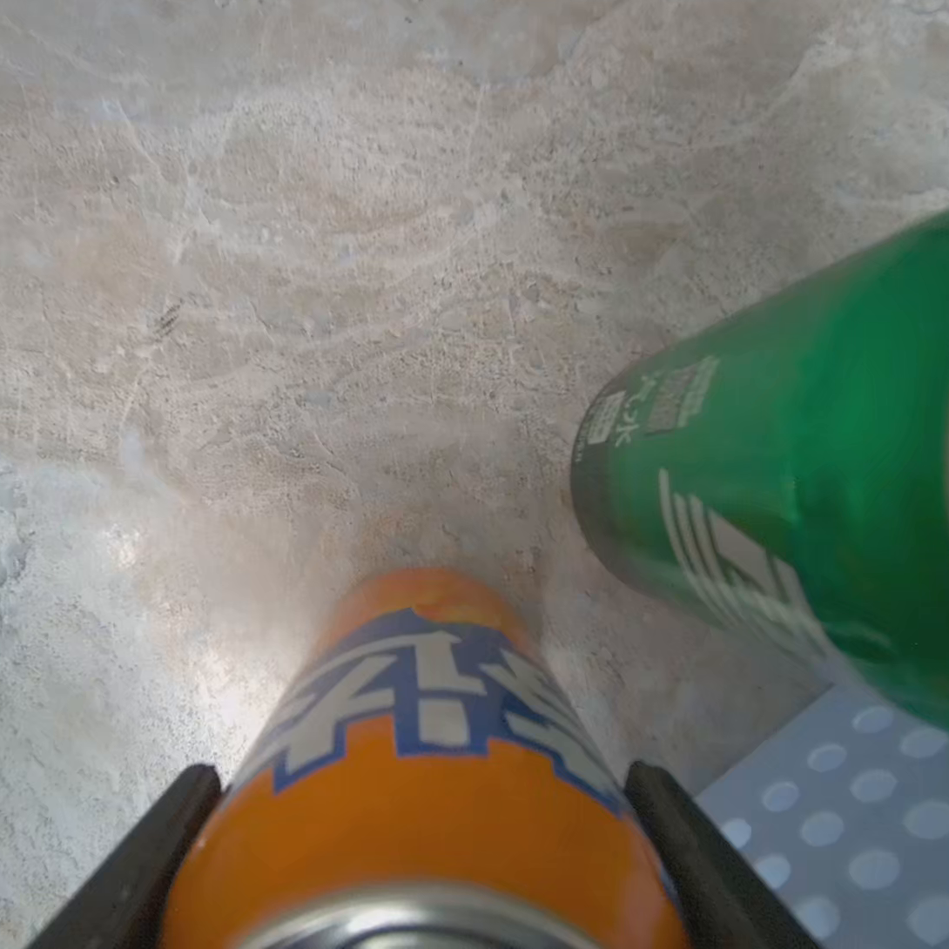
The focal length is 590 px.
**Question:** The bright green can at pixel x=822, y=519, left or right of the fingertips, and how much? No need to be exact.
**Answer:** 2 inches right.

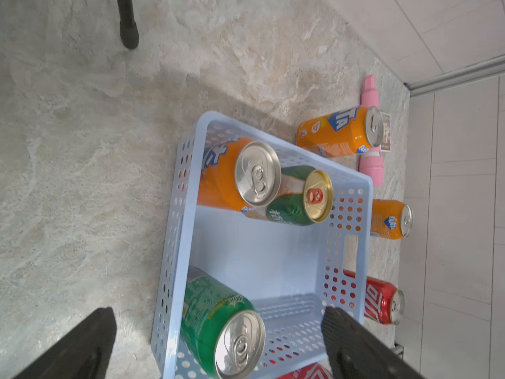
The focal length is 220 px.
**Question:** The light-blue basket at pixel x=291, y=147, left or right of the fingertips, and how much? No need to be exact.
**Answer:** 3 inches right.

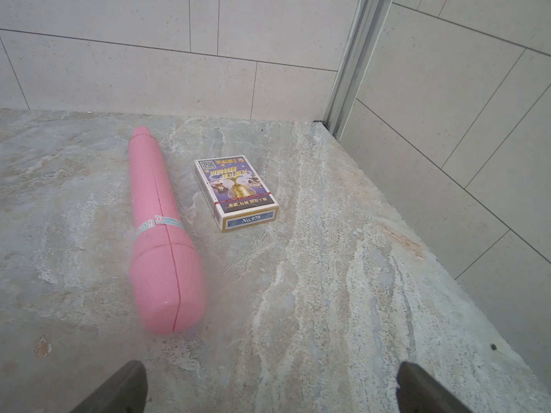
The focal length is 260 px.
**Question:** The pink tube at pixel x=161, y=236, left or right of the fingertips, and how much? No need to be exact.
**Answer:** 3 inches left.

